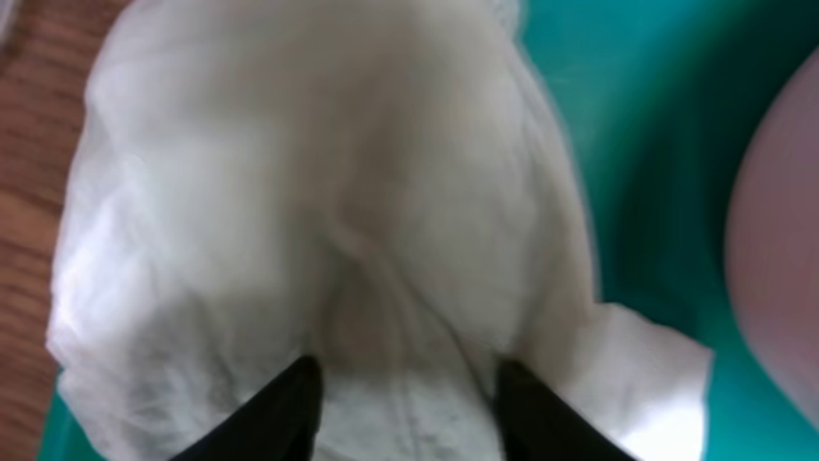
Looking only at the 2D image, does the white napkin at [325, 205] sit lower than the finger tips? no
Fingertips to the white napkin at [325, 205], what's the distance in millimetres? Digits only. 43
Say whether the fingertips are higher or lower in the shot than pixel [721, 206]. lower
